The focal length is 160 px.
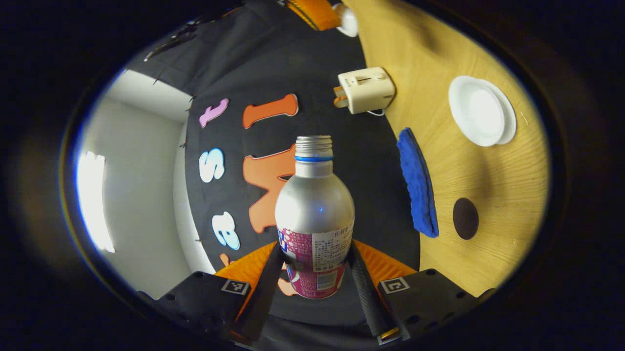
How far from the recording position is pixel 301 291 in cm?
12.0

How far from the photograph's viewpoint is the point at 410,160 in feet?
1.320

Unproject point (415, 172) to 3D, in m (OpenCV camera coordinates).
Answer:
(0.296, -0.018, 0.378)

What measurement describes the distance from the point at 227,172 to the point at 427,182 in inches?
33.89

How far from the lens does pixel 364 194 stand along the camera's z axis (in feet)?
1.758

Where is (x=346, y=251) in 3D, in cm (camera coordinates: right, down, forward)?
(2.9, 7.0, 11.5)

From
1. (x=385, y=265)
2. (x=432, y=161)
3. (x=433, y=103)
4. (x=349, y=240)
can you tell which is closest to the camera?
(x=385, y=265)

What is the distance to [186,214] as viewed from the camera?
2.949 ft

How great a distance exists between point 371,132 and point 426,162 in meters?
0.305

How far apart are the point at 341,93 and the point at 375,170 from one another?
1.158 feet

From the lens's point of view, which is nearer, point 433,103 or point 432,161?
point 433,103

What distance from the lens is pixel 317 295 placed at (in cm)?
11.4

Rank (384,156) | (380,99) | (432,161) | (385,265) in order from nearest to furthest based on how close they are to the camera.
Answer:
(385,265) → (432,161) → (380,99) → (384,156)

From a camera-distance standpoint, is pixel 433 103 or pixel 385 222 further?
pixel 385 222

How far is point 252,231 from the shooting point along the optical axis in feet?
2.126

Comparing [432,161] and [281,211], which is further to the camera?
[432,161]

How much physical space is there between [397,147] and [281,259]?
1.997 feet

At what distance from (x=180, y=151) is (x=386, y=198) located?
161.4cm

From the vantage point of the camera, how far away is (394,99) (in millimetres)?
434

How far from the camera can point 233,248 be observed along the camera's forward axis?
2.276ft

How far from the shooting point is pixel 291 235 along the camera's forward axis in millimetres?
100

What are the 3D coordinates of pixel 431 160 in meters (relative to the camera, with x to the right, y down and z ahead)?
(0.305, -0.051, 0.312)

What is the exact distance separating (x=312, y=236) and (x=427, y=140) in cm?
39.4
